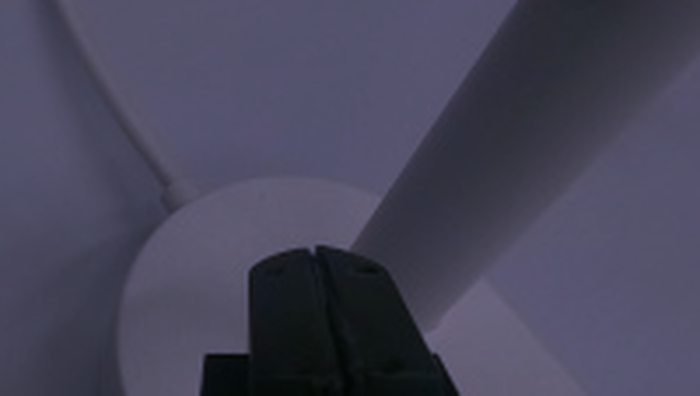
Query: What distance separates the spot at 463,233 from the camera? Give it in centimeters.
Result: Around 12.1 centimetres.
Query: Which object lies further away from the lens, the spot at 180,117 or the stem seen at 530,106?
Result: The spot at 180,117 is farther.
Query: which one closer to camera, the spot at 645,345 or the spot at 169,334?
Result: Pretty sure it's the spot at 169,334.
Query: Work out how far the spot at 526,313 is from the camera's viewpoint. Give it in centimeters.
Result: 24.1 centimetres from the camera.
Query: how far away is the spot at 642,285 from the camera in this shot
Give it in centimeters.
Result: Maybe 26.8 centimetres.
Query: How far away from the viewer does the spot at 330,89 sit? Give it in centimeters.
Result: Its depth is about 26.9 centimetres.
